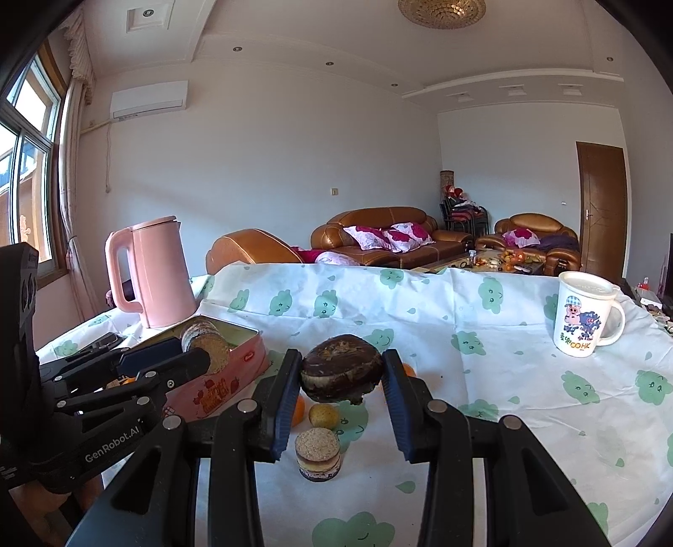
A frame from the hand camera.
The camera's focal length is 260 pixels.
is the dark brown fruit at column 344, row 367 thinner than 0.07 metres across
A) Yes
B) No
A) Yes
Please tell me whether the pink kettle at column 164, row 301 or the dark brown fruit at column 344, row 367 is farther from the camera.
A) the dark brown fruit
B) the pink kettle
B) the pink kettle
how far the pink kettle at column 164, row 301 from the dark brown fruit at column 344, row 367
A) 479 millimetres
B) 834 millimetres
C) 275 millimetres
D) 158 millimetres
A) 479 millimetres
